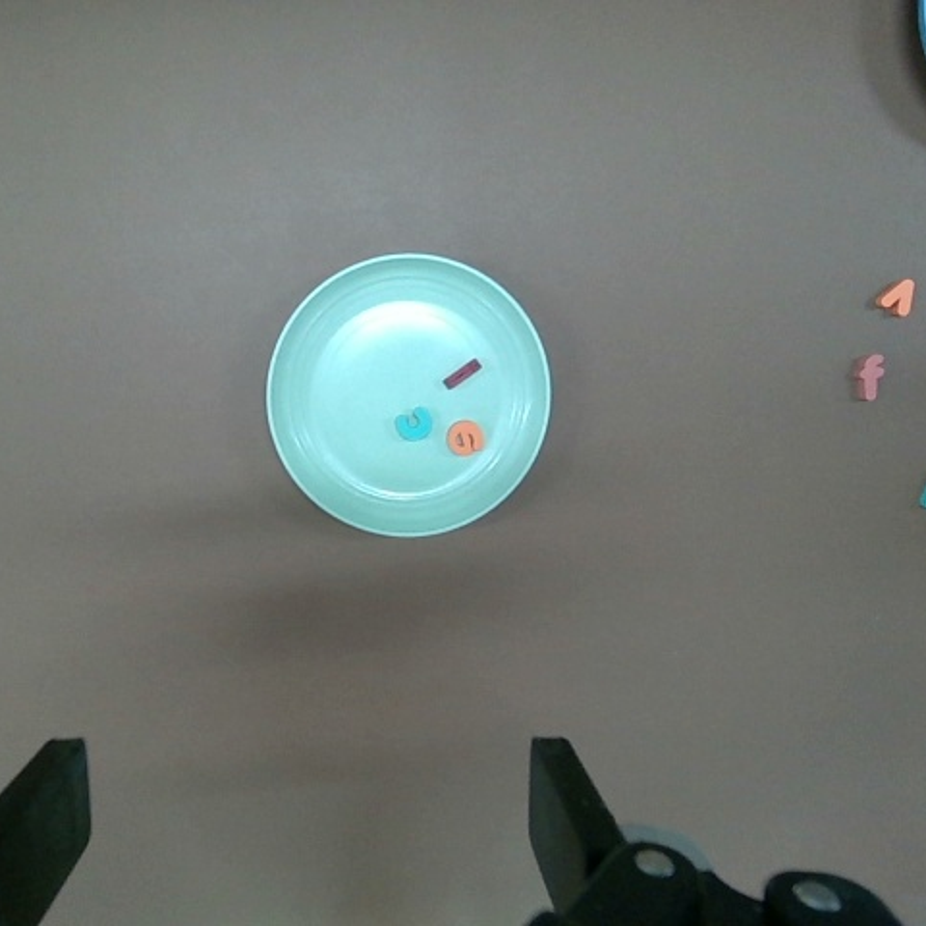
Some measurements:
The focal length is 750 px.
Q: To pick up the green plate at pixel (354, 446), how wide is it across, in mm? A rough figure will do.
A: Approximately 200 mm.
